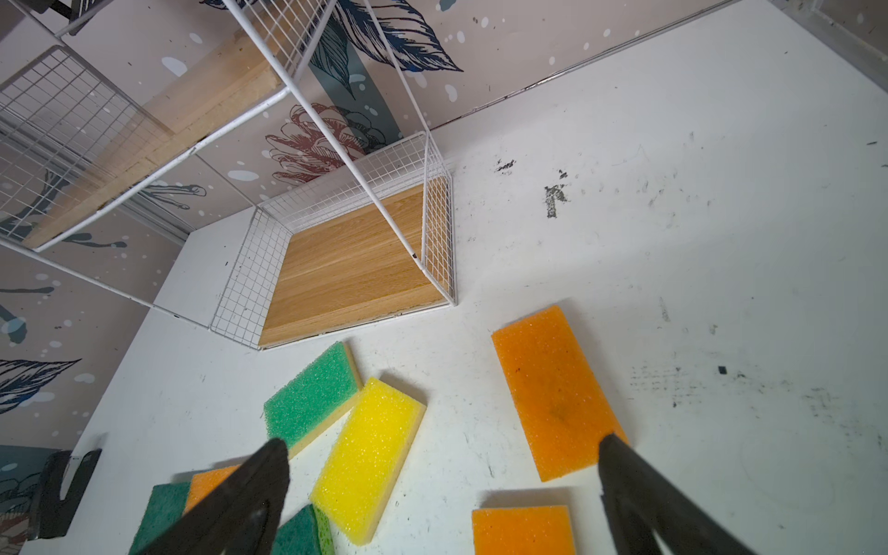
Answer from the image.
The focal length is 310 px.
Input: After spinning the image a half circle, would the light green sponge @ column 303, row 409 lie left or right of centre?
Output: Right.
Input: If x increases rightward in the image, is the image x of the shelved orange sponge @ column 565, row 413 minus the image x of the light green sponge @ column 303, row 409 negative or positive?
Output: Positive.
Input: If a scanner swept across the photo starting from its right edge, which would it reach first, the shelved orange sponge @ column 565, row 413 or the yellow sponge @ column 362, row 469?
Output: The shelved orange sponge.
